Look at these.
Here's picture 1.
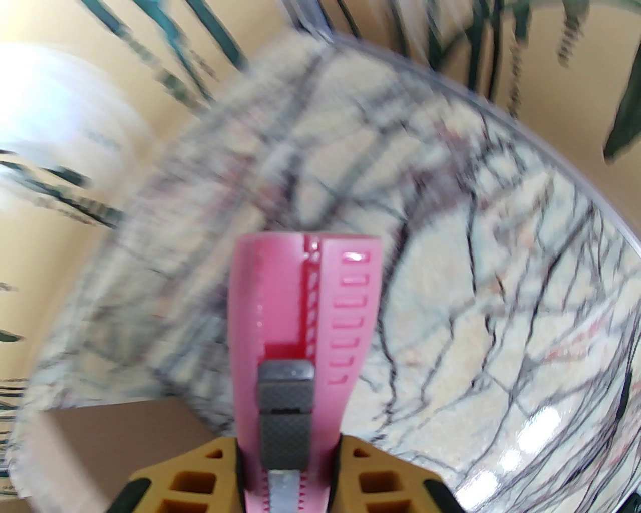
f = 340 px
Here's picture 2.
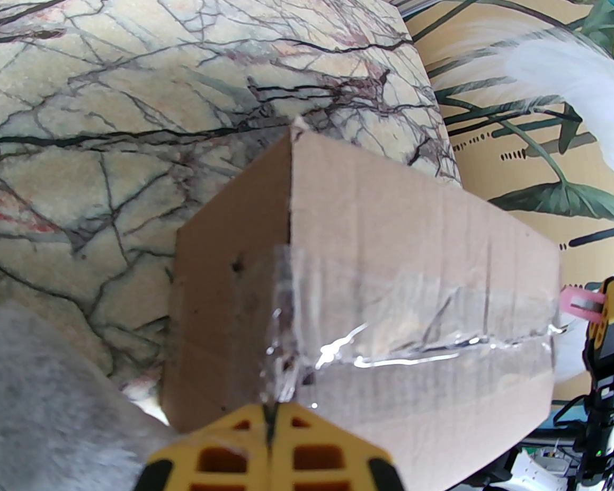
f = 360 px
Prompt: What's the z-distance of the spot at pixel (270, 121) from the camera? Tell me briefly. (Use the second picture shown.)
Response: Roughly 30.1 cm.

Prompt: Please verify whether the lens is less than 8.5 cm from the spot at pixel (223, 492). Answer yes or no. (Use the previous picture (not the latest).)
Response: yes

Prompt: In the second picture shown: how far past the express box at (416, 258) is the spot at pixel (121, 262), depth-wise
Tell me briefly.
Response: Around 8.8 cm, I think.

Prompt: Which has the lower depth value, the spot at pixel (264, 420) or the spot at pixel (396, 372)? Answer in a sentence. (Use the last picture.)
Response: The spot at pixel (264, 420) is closest.

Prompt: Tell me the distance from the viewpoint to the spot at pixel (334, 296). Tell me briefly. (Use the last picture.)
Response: About 9.6 cm.

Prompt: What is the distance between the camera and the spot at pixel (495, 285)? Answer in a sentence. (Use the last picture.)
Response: It's 15.1 cm away.

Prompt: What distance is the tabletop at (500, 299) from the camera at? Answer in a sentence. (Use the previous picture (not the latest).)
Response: I'd say 22.9 cm.

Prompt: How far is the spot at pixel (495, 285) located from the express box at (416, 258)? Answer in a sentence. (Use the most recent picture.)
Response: My estimate is 6.6 cm.

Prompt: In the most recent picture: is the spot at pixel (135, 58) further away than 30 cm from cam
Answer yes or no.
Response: no

